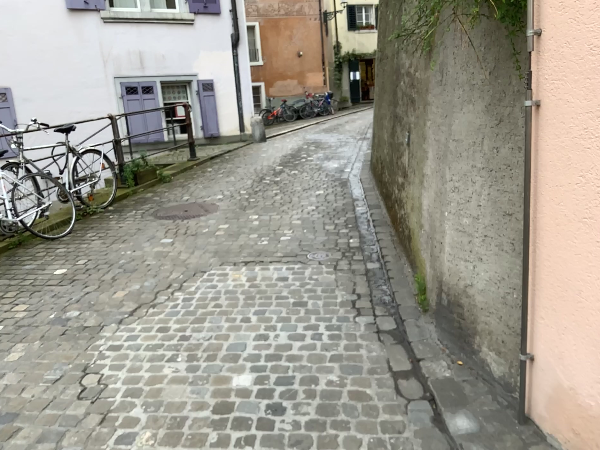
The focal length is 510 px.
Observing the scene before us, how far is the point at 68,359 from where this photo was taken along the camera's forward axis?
2.72m

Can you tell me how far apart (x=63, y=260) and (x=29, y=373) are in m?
1.89

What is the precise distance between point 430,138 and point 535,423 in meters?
1.43

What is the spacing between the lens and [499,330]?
7.03 ft

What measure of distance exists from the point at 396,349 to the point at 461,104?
1.24 meters

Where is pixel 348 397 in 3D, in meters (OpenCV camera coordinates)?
(0.22, 0.77, 2.29)

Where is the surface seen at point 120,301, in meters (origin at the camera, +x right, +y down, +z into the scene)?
(-1.20, 0.51, 3.43)

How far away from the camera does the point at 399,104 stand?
4.01 meters

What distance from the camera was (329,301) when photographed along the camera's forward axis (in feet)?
10.7

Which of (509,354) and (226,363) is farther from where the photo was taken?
(226,363)

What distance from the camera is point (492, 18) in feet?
6.81

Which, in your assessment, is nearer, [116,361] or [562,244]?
[562,244]

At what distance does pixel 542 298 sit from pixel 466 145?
79cm

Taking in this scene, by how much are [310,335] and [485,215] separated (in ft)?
3.86

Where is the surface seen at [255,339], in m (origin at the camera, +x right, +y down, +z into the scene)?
(-0.25, 0.63, 2.83)

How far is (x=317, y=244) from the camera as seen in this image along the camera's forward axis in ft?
14.3

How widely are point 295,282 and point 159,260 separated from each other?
1.26 meters

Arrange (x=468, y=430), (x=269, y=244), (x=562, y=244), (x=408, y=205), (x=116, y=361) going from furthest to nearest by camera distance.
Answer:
1. (x=269, y=244)
2. (x=408, y=205)
3. (x=116, y=361)
4. (x=468, y=430)
5. (x=562, y=244)

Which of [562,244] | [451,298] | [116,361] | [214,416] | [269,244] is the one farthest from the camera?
[269,244]

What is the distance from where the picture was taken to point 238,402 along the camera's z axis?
229cm

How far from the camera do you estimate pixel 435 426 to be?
2.07 m

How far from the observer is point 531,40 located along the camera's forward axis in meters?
1.71

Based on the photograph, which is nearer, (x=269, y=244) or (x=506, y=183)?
(x=506, y=183)
